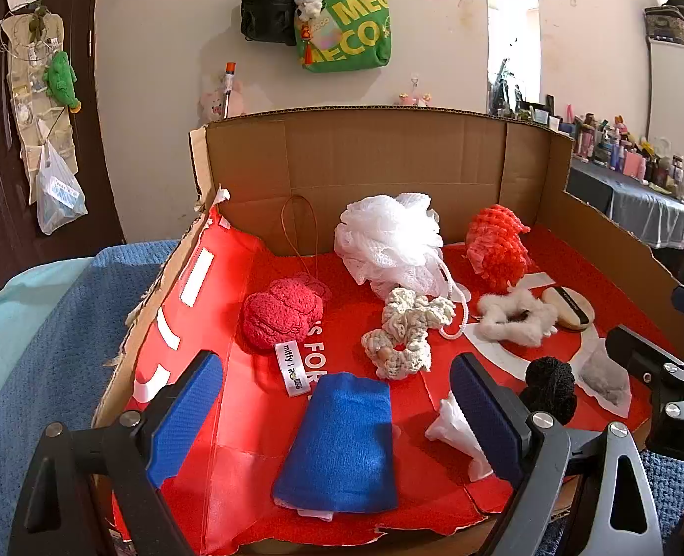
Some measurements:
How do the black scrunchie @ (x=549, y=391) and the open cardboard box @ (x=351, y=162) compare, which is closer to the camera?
The black scrunchie.
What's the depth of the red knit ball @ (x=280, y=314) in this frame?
7.1 inches.
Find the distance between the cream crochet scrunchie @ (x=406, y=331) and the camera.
6.9 inches.
